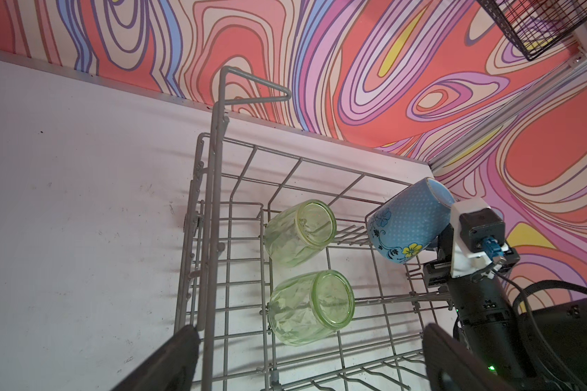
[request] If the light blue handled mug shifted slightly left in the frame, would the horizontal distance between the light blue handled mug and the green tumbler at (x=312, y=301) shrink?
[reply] yes
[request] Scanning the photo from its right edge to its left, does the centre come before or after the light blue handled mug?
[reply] after
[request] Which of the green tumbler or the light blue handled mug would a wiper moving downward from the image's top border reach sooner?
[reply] the light blue handled mug
